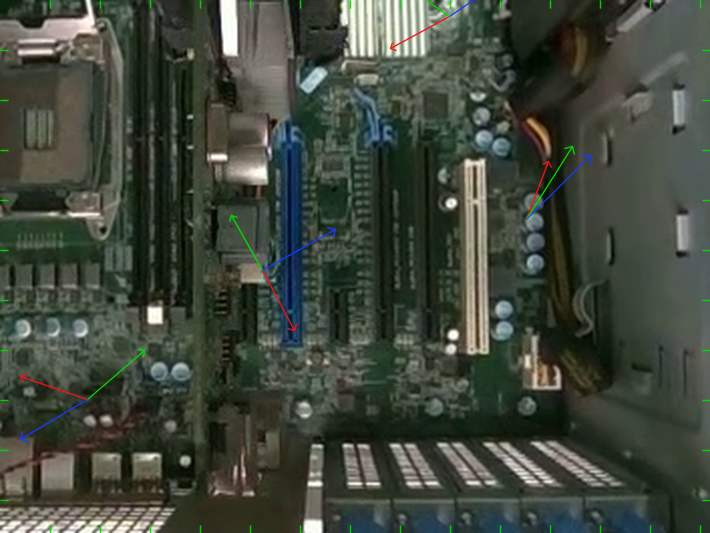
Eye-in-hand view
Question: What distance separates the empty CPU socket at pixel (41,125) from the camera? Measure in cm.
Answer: 35.4 cm

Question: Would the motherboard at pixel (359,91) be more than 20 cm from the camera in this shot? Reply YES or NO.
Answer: YES

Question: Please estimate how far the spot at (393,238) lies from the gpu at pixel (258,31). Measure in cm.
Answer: 23.6 cm

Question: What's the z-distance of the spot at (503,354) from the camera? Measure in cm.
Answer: 36.0 cm

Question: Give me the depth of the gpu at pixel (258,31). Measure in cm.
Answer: 12.7 cm

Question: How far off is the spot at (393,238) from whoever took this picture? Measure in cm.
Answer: 36.0 cm

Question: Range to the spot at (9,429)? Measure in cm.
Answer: 35.0 cm

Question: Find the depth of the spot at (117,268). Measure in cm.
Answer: 35.5 cm

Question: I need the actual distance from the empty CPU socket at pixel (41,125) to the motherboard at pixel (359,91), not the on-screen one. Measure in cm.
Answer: 14.6 cm

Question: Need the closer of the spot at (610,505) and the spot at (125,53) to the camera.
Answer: the spot at (610,505)

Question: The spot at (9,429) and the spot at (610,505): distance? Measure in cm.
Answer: 25.6 cm

